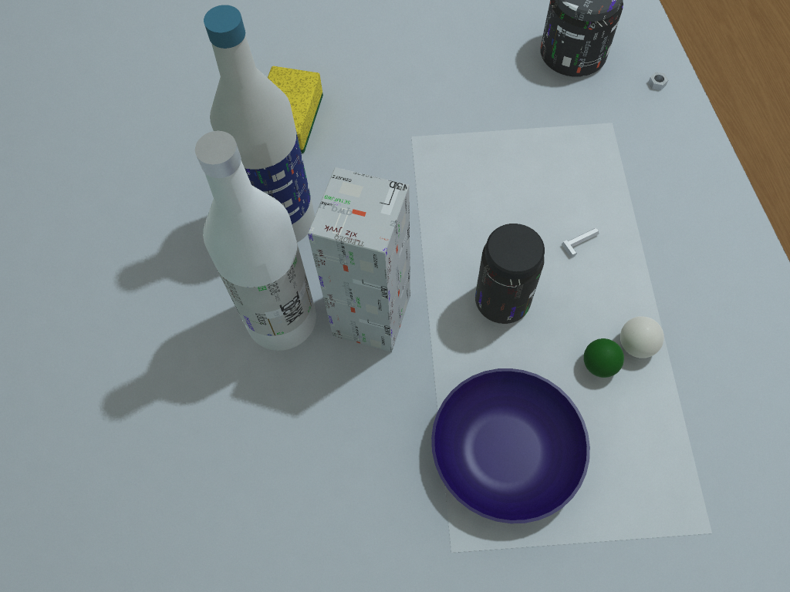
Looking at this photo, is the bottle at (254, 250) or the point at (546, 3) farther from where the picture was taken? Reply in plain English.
In this photo, of the bottle at (254, 250) and the point at (546, 3), the more distant one is the point at (546, 3).
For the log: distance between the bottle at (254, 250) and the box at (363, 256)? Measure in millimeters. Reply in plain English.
A straight line from the bottle at (254, 250) to the box at (363, 256) would be 90 mm long.
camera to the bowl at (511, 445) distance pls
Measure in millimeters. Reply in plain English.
The z-distance from the camera to the bowl at (511, 445) is 745 mm.
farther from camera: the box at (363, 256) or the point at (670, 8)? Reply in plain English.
From the camera's viewpoint, the farther of the box at (363, 256) and the point at (670, 8) is the point at (670, 8).
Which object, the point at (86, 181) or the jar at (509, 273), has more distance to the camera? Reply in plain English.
Out of the point at (86, 181) and the jar at (509, 273), the one further from the camera is the point at (86, 181).
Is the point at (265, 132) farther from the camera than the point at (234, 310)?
No.
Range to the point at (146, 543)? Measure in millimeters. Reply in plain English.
From the look of it, the point at (146, 543) is 717 mm from the camera.
